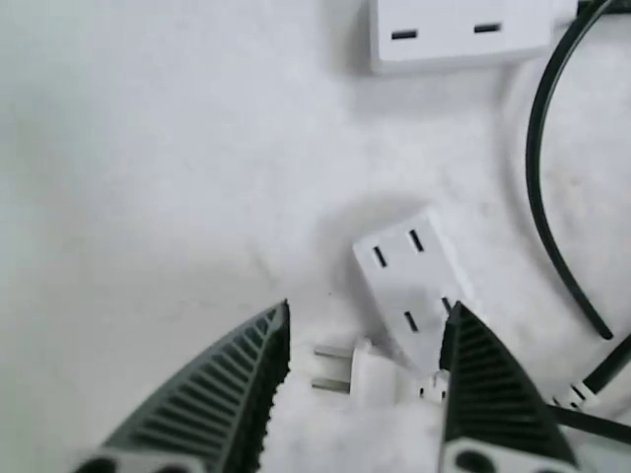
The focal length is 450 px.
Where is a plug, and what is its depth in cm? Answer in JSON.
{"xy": [406, 261], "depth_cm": 13.7}
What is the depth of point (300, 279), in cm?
14.3
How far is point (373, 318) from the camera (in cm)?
14.5
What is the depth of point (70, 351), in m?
0.160
